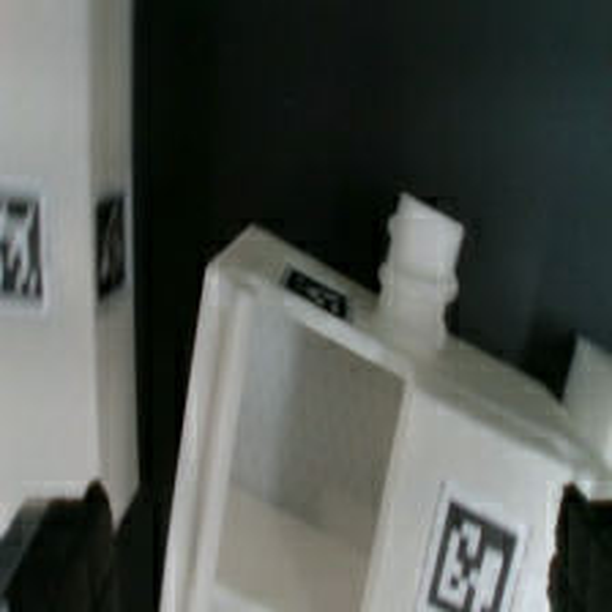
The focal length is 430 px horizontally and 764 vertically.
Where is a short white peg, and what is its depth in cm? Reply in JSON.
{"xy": [419, 255], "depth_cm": 13.2}
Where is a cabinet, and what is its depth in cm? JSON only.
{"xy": [260, 356], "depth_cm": 17.9}
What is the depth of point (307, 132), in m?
0.168
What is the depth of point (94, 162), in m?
0.150
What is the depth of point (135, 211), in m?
0.178
